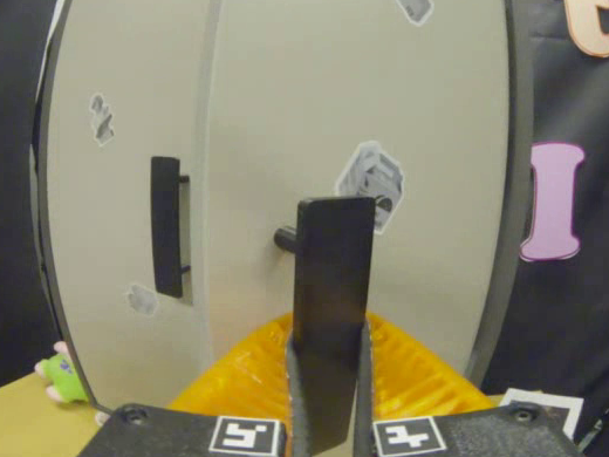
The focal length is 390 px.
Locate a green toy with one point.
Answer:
(63, 375)

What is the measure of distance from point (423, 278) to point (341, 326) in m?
0.05

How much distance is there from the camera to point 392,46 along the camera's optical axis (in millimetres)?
132

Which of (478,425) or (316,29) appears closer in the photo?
(478,425)

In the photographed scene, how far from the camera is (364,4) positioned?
0.419 feet

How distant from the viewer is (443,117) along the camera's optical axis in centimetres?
13.7

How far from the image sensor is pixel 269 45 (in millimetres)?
135

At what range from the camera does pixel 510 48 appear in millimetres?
128

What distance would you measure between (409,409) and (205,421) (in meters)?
0.05

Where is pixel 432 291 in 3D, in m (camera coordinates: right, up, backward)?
(0.054, -0.030, -0.155)

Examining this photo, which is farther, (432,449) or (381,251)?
(381,251)

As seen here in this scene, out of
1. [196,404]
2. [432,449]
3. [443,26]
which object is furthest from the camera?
[443,26]

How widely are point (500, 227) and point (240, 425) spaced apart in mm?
131

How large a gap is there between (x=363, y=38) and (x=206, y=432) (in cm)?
15.2

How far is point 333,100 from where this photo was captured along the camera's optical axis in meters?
0.14

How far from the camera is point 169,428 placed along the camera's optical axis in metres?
0.07

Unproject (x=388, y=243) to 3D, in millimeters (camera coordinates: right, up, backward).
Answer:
(34, -7, -152)

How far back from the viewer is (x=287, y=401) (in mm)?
89
